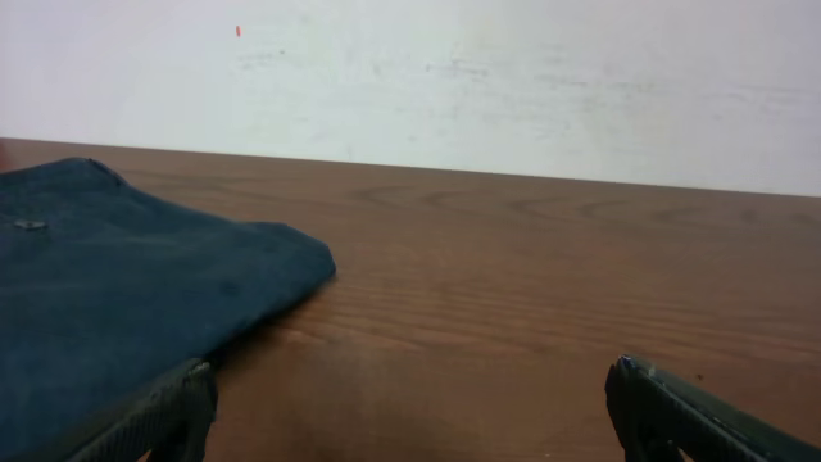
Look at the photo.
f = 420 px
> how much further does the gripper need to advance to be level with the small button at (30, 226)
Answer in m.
~0.19 m
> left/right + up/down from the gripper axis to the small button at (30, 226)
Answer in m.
left by 0.27 m and down by 0.05 m
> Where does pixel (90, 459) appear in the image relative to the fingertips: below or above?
below
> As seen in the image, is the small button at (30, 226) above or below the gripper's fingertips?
above
